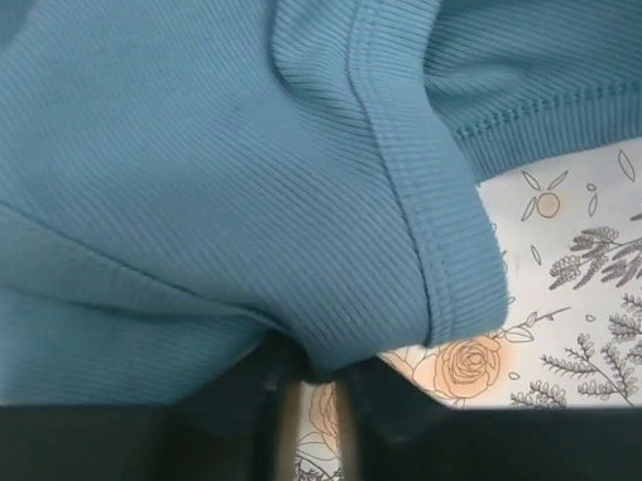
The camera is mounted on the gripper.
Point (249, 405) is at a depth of 8 cm.
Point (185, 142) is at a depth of 11 cm.
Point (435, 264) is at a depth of 11 cm.
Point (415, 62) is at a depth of 13 cm.
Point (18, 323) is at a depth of 11 cm.
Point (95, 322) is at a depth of 12 cm.
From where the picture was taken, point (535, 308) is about 18 cm away.
